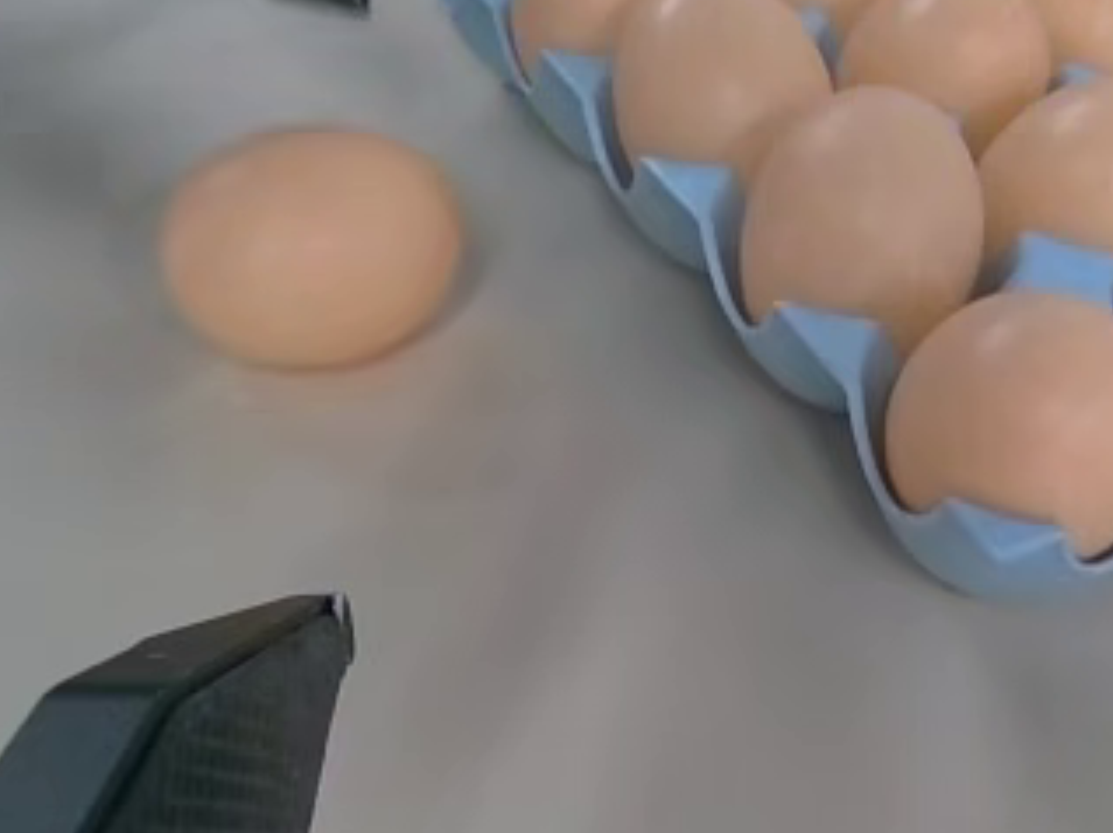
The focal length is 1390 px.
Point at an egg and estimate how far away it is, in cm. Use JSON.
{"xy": [306, 243], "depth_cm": 23.3}
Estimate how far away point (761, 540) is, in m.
0.237
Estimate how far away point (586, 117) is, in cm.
27.5
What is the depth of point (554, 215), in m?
0.301
